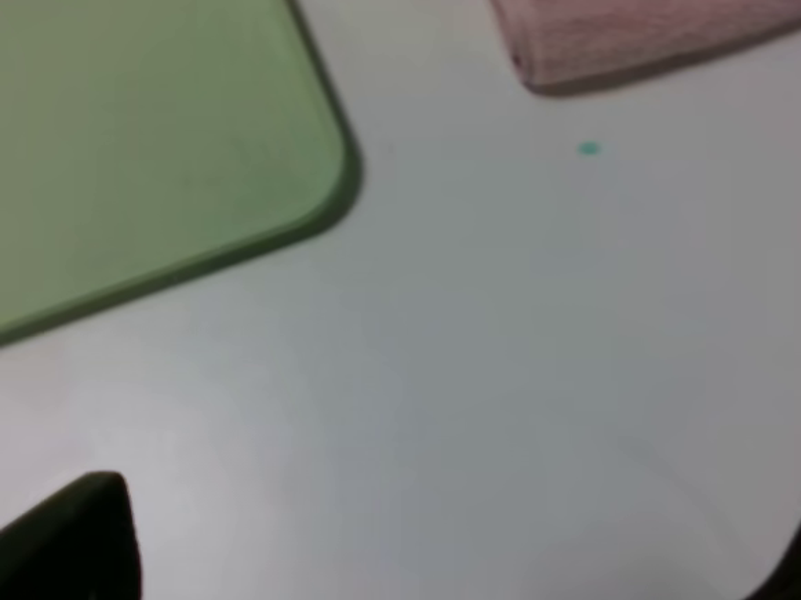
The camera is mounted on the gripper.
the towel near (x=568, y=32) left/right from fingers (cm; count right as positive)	+4.8
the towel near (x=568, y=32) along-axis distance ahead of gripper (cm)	26.4
